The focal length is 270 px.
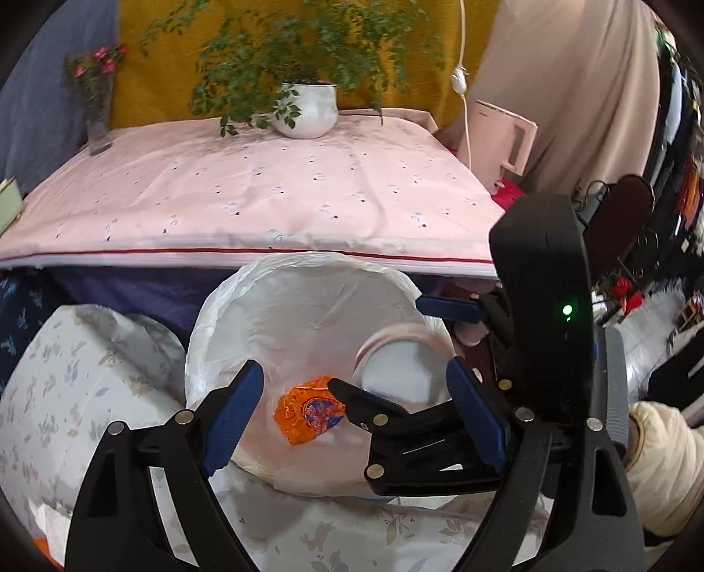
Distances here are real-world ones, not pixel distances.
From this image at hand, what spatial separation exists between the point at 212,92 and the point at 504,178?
2.930 feet

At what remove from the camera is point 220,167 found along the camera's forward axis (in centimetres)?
41.6

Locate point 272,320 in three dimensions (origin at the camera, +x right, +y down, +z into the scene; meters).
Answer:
(-0.106, 0.046, 0.344)

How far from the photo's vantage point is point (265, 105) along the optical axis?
0.47 m

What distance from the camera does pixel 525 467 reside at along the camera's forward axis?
47 mm

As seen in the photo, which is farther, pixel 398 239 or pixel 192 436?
pixel 398 239

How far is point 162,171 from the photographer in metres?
0.40

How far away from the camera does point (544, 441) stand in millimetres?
54

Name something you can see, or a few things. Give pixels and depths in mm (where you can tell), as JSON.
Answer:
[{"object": "crumpled orange wrapper", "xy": [306, 413]}, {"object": "pink cloth", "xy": [264, 189], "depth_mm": 371}, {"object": "white potted plant", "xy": [306, 110], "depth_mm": 496}, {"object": "plastic bag", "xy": [220, 308], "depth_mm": 243}, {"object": "flower vase", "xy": [99, 127]}, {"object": "pink kettle", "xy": [501, 136], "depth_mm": 523}]

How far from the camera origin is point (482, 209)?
438 mm

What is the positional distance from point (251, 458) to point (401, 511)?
0.13 meters

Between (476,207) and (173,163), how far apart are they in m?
0.60

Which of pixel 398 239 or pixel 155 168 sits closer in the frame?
pixel 398 239

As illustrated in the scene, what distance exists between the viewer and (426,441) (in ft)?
0.33

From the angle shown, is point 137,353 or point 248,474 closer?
point 248,474

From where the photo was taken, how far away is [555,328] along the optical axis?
0.06 metres

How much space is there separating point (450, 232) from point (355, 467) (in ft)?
1.01

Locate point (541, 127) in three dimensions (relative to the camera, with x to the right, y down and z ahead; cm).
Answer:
(69.6, -58.2, 68.8)
